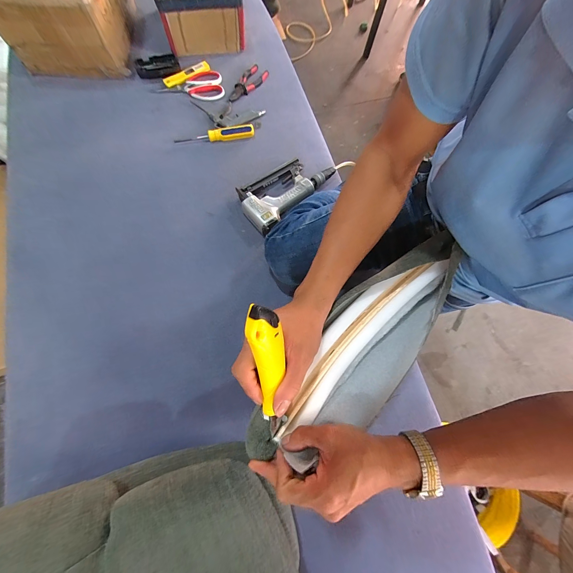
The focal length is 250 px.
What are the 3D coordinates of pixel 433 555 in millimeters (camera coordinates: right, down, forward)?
(257, 469, 441)

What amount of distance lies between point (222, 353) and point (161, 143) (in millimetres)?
540

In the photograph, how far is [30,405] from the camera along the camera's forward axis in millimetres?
443

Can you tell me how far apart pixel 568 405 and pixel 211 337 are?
1.640ft

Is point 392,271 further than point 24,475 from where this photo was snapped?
No

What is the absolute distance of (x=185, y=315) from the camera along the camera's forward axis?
0.51m

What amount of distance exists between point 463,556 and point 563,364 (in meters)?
1.45

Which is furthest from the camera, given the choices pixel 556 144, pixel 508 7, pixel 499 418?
pixel 499 418

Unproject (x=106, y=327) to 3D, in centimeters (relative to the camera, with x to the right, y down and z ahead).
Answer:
(-34.4, 7.8, 48.4)

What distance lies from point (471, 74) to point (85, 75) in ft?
3.04

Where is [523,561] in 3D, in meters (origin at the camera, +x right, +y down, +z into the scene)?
(1.039, 1.204, 1.109)

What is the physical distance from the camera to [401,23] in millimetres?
1937

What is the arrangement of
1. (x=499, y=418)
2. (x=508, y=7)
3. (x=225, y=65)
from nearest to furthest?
(x=508, y=7)
(x=499, y=418)
(x=225, y=65)

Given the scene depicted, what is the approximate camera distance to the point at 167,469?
388 mm

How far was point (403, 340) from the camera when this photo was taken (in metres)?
0.33

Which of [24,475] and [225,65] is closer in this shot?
[24,475]

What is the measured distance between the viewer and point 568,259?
0.21 metres

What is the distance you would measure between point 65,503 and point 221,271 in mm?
404

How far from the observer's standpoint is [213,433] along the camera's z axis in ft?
1.46

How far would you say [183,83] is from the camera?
0.70m

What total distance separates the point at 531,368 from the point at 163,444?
169.5 cm

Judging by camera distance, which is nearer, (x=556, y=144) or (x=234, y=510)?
(x=556, y=144)

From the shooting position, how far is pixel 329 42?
179.7cm
